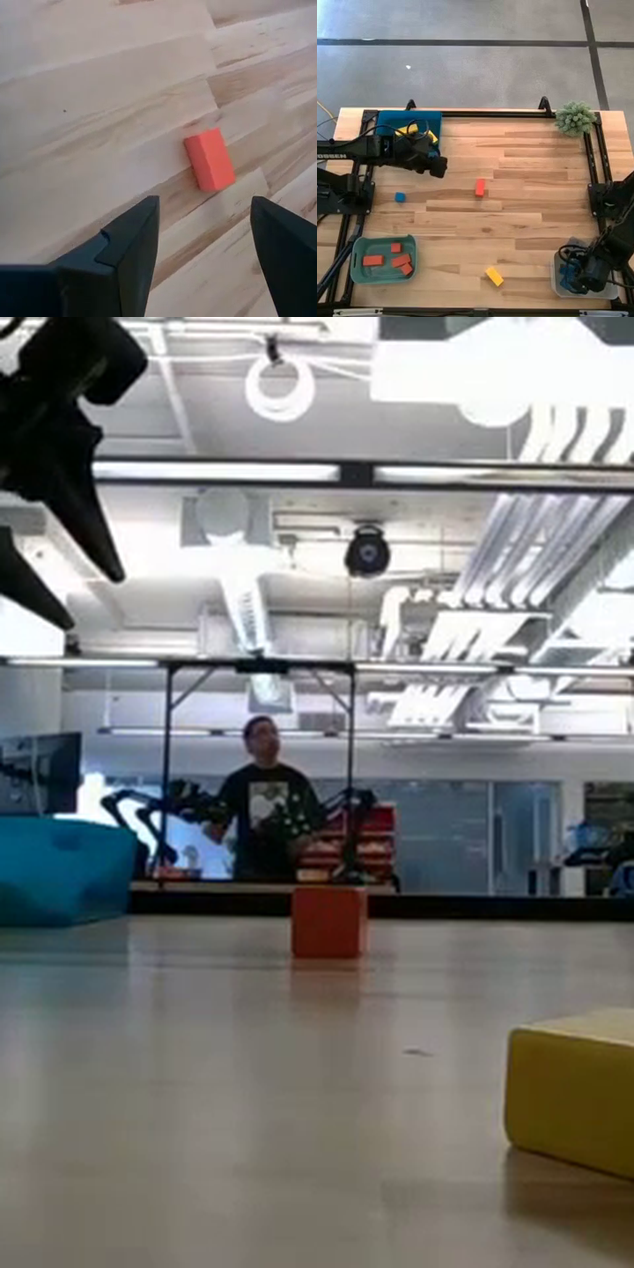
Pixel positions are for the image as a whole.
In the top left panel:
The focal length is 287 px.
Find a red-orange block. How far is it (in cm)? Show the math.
Position in the image: (210, 158)
Opposite edges: (199, 130), (220, 190)
Size in the image = sqrt((220 - 199)**2 + (190 - 130)**2) = 64 px
Physical size ~ 6.4 cm
Depth = focal length * physical size / size in the image = 287 * 6.4 / 64 = 28.7 cm
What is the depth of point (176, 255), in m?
0.29
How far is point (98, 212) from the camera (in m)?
0.26
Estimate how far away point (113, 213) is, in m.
0.26
